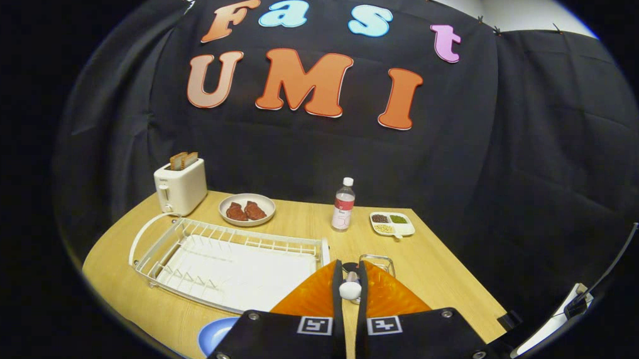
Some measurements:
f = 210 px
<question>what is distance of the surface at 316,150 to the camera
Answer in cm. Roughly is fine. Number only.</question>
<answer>81</answer>
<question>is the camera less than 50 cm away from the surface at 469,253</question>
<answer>no</answer>
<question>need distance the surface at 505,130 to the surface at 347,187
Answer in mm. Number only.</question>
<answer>826</answer>
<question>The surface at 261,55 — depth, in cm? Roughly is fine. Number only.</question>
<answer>68</answer>
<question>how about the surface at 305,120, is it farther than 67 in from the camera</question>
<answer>no</answer>
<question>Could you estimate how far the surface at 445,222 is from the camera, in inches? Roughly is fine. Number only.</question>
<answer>35</answer>
